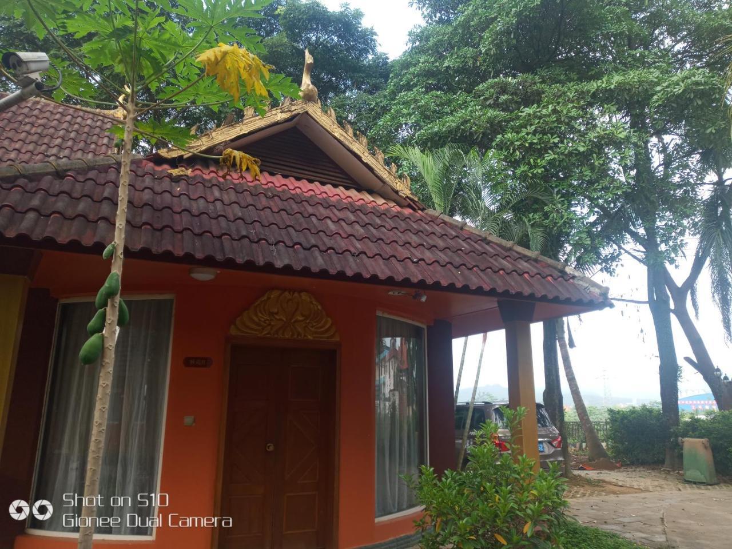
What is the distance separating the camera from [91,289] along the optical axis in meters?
5.24

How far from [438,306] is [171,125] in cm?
413

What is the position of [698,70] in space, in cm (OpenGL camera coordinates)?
(741, 456, -1143)

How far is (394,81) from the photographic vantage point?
623 inches

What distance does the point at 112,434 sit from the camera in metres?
4.91

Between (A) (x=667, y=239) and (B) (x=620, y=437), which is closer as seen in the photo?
(A) (x=667, y=239)

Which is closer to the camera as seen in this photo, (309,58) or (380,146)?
(309,58)

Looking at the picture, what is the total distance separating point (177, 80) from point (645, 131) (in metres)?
11.7

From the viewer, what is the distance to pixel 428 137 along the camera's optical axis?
504 inches

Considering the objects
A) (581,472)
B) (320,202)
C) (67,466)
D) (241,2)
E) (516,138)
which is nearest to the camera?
(241,2)

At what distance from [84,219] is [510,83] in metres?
11.2

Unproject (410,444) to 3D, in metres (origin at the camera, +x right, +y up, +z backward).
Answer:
(0.55, -2.11, -6.34)

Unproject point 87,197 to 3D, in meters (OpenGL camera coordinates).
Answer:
(-2.41, 0.66, -4.43)

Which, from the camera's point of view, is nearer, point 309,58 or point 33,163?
point 33,163

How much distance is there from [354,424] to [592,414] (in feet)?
83.2

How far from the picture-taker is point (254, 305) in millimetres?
5340

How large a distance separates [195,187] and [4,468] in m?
3.24

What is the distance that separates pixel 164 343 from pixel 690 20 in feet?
50.9

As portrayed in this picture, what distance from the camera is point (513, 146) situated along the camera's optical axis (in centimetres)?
1140

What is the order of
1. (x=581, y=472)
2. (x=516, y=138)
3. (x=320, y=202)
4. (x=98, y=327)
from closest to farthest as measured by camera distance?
(x=98, y=327) < (x=320, y=202) < (x=516, y=138) < (x=581, y=472)

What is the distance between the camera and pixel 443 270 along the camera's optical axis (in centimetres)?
516

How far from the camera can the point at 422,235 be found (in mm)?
6004

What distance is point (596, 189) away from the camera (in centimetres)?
1092
